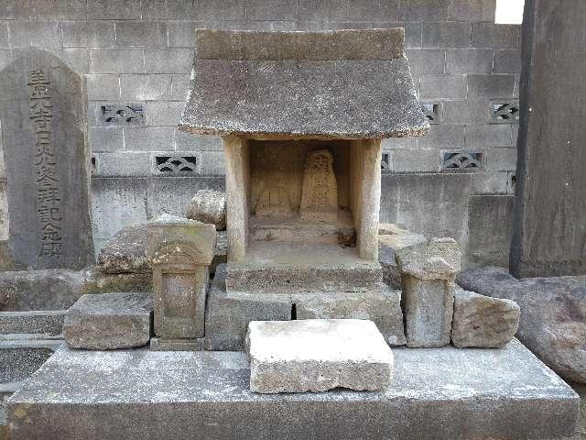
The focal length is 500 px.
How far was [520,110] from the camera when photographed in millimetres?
5230

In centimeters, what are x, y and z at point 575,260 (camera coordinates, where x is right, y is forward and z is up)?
(290, 510, -42)

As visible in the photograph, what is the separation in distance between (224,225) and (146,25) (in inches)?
125

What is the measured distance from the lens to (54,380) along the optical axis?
2971mm

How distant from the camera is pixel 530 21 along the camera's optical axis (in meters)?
5.00

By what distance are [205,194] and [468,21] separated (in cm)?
420

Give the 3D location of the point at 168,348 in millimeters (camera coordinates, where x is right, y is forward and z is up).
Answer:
(-852, 3387, -877)

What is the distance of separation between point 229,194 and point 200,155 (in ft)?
10.5

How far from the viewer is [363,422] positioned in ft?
9.27

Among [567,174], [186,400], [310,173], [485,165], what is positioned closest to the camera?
[186,400]

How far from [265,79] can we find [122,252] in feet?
5.56

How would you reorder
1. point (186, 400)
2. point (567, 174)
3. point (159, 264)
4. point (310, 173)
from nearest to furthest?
point (186, 400) → point (159, 264) → point (310, 173) → point (567, 174)

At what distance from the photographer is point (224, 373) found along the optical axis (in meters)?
3.11

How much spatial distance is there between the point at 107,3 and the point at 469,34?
4510 mm

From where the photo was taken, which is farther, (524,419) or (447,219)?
(447,219)

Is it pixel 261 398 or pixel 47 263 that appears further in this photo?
pixel 47 263

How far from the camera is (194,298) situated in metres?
3.40

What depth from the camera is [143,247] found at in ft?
12.6

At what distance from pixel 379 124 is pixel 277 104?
0.65 m

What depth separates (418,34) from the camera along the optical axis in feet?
20.7

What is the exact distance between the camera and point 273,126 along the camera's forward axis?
3051 millimetres

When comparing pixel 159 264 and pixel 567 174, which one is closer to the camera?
pixel 159 264

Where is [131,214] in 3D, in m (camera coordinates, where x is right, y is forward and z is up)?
(-2.12, 6.50, 0.08)
